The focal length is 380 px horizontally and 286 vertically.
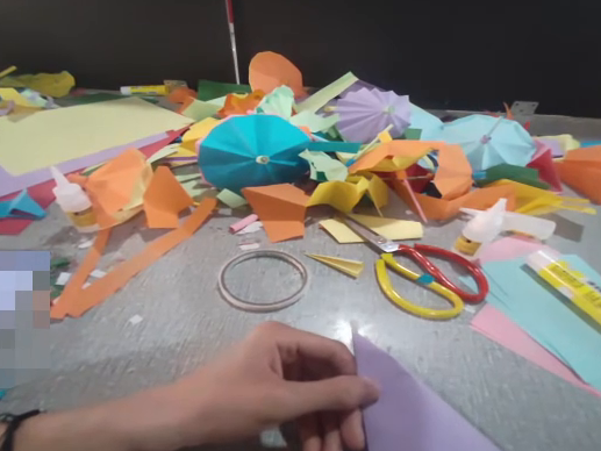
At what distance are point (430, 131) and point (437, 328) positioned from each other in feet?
1.345

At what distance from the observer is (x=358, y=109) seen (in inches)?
20.78

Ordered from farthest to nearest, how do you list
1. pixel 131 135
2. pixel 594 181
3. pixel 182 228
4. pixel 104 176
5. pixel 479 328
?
pixel 131 135 > pixel 594 181 > pixel 182 228 > pixel 104 176 > pixel 479 328

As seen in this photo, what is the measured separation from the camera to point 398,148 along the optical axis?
40.5 cm

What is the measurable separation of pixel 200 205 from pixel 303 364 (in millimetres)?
276

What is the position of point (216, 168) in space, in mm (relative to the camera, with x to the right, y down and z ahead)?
(-97, -88, 430)

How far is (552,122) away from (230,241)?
73.4 cm

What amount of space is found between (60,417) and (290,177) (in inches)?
14.43

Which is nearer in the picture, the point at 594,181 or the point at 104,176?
the point at 104,176

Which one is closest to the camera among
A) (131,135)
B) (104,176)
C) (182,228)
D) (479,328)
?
(479,328)

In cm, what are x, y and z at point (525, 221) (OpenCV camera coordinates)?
(26.1, -0.7, 43.7)

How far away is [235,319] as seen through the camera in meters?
0.334

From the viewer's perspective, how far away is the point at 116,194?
1.221 ft

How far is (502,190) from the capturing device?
464 millimetres

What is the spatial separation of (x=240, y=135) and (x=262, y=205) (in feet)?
0.362

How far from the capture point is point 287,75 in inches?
27.47

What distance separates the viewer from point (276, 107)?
19.77 inches

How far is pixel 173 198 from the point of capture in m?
0.425

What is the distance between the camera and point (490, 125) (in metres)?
0.521

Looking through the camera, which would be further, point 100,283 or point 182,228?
point 182,228

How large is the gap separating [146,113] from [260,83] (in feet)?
0.711

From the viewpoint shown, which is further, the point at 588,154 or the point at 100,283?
the point at 588,154

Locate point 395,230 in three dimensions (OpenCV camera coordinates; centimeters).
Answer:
(10.7, 0.7, 42.9)
